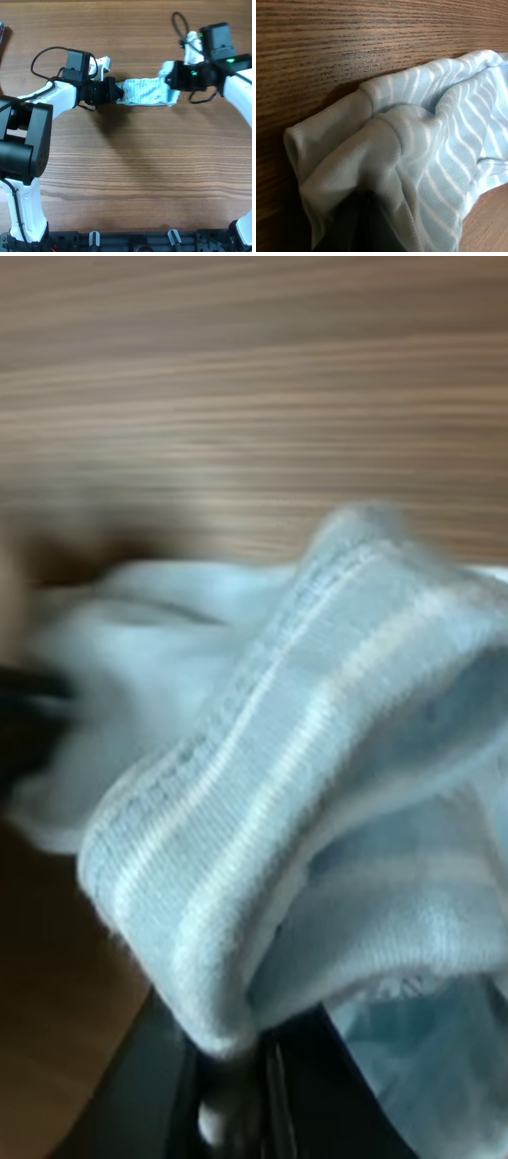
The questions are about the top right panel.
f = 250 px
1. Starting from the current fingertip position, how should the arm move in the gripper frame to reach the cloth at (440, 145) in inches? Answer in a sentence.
Go 1.5 in to the right, 0.1 in up and 1.4 in forward.
